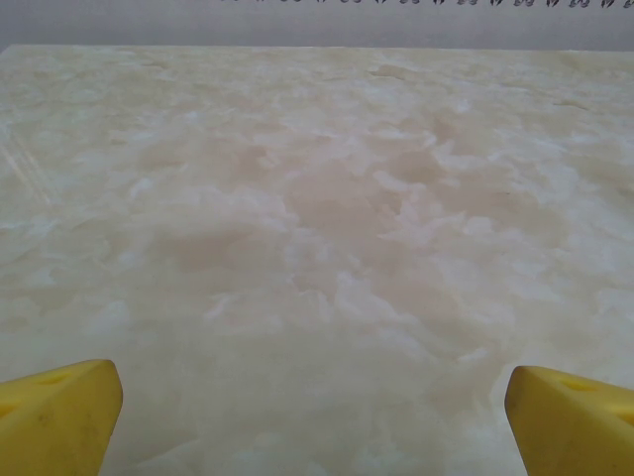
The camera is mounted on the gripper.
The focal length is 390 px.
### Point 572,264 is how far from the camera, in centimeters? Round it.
21 centimeters.

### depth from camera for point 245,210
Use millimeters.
232 millimeters.

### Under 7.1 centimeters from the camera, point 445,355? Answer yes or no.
No.

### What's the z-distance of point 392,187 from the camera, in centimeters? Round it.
25 centimeters.

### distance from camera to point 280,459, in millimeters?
143 millimeters.

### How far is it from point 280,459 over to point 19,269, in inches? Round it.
6 inches.

